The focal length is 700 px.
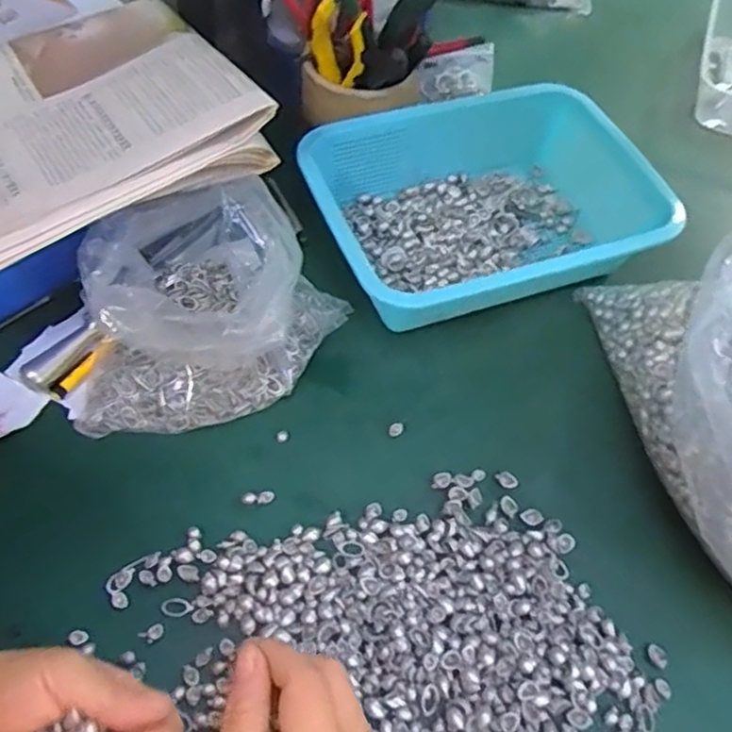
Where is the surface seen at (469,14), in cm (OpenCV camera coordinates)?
(12.5, -42.4, 84.2)

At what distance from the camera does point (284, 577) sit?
1.395ft

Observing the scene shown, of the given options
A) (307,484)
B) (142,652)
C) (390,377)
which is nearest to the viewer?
(142,652)

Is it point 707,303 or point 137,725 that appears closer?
point 137,725

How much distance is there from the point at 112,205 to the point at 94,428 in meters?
0.15

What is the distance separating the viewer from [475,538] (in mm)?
450

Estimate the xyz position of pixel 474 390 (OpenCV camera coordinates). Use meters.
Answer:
(0.081, 0.019, 0.522)

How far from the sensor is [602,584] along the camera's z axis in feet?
1.45

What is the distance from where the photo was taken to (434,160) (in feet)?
2.06

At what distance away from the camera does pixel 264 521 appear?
44.8cm

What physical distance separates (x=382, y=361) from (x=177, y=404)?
154 mm

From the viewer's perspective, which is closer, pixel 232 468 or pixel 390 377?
pixel 232 468

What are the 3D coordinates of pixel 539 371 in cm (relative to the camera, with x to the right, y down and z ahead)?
(13.4, 0.4, 53.8)

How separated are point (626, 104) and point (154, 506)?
25.80 inches

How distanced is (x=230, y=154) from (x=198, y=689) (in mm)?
345

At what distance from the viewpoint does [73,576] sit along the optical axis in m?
0.42

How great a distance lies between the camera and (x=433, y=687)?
1.297ft

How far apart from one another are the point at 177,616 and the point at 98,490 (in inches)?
4.07

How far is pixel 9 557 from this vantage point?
41.9cm

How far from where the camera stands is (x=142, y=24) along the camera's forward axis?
566 mm

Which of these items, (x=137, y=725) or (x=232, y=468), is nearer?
(x=137, y=725)

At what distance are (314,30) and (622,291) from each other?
31.1cm

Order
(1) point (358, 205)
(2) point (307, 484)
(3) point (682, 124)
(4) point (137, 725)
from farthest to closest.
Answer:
(3) point (682, 124) > (1) point (358, 205) > (2) point (307, 484) > (4) point (137, 725)
